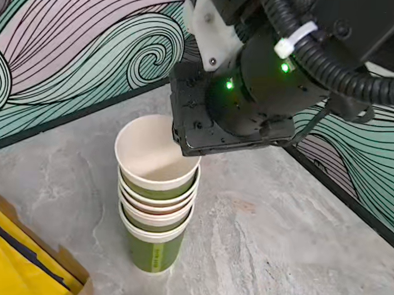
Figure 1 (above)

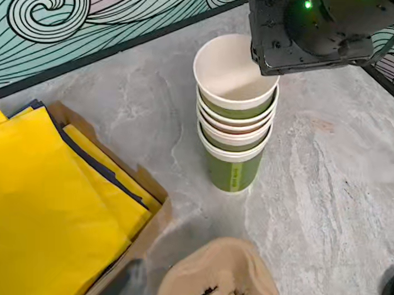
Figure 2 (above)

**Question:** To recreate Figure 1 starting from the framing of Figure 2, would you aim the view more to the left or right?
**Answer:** Right

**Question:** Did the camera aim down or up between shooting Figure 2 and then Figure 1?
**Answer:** Up

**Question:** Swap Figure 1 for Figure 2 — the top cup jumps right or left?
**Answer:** Right

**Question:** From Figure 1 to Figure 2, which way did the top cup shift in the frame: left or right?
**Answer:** Right

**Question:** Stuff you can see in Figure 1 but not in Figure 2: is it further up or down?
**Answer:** Up

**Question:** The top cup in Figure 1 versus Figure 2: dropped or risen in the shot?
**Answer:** Dropped

